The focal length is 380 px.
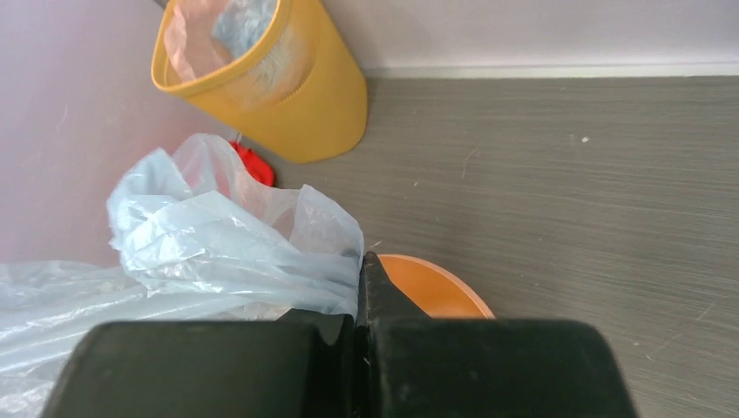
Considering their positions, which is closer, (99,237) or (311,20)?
(311,20)

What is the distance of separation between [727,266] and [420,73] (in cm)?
53.7

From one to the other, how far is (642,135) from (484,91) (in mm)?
245

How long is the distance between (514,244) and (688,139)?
10.17 inches

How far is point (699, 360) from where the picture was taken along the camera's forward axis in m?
0.419

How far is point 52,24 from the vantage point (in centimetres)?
62.6

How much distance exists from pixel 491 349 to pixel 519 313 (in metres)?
0.536

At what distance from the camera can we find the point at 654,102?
20.55 inches

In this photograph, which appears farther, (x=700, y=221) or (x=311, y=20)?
(x=311, y=20)

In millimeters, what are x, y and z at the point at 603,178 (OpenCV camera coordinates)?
(332, -48, 520)

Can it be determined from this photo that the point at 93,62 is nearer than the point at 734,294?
No

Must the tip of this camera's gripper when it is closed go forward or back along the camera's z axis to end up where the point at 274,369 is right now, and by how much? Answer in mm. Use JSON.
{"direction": "back", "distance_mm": 118}

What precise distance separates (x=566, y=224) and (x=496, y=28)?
0.316 meters

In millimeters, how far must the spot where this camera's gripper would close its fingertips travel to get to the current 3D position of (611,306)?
460

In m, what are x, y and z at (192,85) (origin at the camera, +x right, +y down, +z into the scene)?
(-0.235, -0.175, 0.511)

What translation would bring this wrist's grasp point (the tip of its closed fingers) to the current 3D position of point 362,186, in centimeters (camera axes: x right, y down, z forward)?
(-0.1, -6.7, 54.4)

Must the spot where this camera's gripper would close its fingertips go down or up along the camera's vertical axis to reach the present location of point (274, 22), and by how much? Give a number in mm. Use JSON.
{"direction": "up", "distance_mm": 258}

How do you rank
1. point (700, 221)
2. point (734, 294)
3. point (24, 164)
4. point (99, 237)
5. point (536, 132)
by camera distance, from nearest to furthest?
point (734, 294) < point (700, 221) < point (536, 132) < point (24, 164) < point (99, 237)

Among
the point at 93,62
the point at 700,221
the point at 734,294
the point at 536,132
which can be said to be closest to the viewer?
the point at 734,294

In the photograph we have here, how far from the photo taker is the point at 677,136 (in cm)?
49.7

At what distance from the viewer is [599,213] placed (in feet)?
1.669

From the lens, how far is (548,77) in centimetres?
60.2

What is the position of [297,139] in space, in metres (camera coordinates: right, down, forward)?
(-0.120, -0.131, 0.670)

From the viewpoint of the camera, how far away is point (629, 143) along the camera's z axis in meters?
0.519

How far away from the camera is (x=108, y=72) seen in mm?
707

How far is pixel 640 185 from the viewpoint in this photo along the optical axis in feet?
1.634

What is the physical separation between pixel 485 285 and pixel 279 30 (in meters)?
0.448
